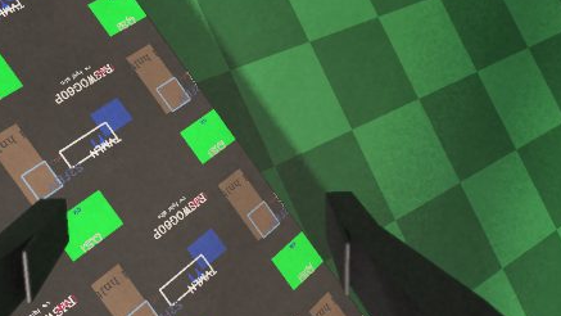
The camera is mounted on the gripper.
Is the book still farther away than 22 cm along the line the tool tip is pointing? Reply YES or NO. NO
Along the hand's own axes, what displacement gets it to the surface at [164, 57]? Getting the fingertips onto the surface at [164, 57] requires moving 2.2 cm left, 1.5 cm up and 14.6 cm forward.
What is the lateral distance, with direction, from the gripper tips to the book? The side offset from the fingertips to the book works out to 4.2 cm left.
